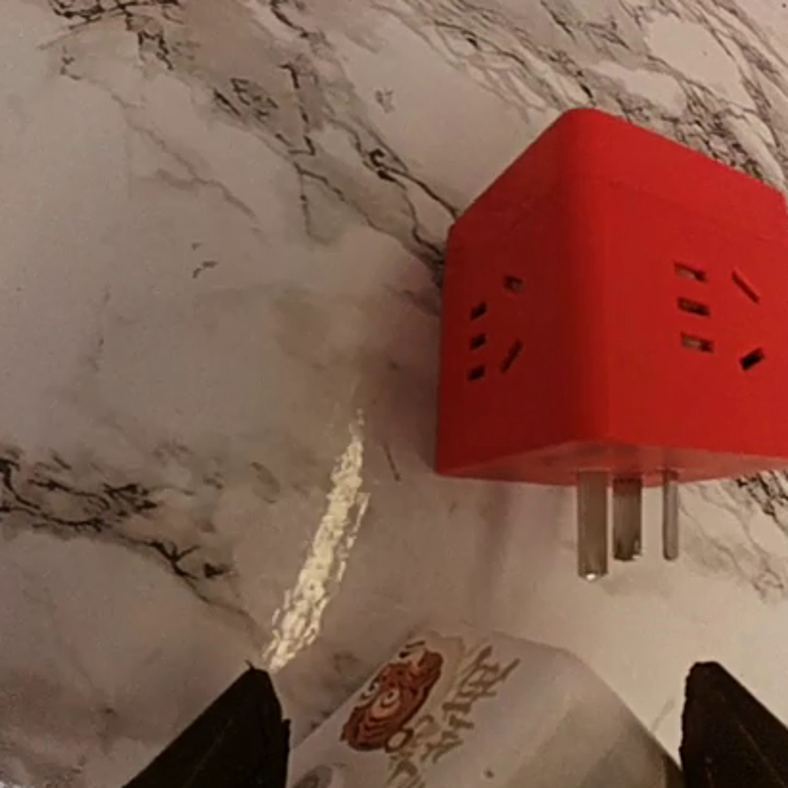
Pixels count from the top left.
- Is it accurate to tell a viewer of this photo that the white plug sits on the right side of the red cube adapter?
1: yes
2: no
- 2
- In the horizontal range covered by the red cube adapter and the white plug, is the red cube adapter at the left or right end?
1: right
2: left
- 1
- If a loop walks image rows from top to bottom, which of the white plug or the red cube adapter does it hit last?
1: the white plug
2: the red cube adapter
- 1
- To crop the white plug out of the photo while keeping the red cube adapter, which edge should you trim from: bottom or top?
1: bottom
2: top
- 1
